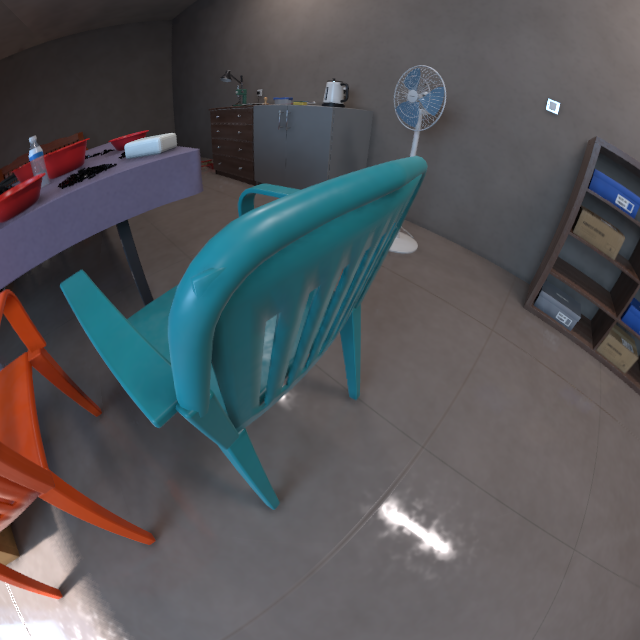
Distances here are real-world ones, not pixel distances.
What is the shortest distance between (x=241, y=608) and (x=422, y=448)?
75.4 centimetres

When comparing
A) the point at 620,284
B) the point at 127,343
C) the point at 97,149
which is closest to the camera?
the point at 127,343

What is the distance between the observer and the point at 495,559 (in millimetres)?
536

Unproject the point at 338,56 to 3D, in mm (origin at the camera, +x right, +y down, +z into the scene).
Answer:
(159, -2261, 1692)

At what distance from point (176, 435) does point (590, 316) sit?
251.7 cm

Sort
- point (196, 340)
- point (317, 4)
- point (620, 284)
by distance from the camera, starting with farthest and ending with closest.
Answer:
point (317, 4), point (620, 284), point (196, 340)

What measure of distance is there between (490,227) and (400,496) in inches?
72.54

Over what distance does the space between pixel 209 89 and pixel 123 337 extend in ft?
14.811

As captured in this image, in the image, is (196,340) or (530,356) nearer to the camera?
(196,340)

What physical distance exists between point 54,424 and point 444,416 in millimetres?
1540

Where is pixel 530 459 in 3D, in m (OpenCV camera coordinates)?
(0.802, 0.532, 0.782)

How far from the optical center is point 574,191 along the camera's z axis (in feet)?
3.454

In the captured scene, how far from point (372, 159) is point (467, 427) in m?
2.129

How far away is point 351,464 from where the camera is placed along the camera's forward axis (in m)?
0.804

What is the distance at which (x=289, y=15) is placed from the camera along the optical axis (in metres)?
1.629

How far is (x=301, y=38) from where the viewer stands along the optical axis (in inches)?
69.00

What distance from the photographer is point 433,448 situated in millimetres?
844

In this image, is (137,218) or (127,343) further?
(137,218)

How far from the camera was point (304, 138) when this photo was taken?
1869 millimetres

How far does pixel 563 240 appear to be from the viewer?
1098 mm

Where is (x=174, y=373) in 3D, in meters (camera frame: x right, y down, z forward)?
(-0.116, 0.043, 0.203)

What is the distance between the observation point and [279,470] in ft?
2.544

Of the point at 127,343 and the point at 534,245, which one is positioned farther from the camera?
the point at 534,245
